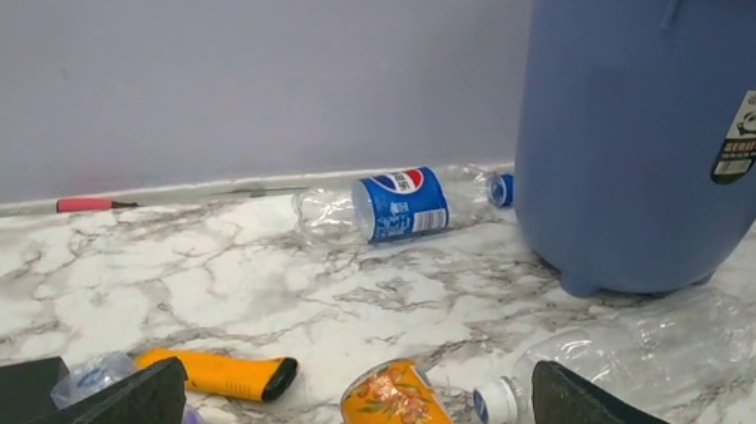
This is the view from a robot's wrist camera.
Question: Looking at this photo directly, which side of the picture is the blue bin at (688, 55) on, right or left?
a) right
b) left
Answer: a

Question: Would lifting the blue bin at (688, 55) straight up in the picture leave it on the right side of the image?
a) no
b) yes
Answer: b

